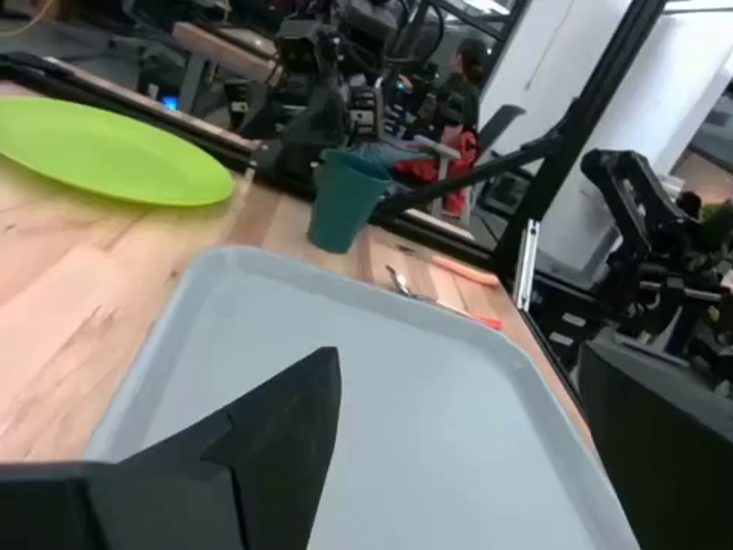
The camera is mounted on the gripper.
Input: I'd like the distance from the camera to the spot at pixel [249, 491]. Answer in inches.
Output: Its depth is about 2.5 in.
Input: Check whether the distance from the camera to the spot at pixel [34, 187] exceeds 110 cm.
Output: no
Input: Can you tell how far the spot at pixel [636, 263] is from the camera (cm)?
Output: Roughly 86.7 cm from the viewpoint.
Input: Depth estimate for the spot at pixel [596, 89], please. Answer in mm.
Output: Somewhere near 727 mm.
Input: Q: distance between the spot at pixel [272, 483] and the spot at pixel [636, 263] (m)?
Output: That's roughly 0.947 m.
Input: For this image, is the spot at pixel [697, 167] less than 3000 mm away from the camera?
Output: no
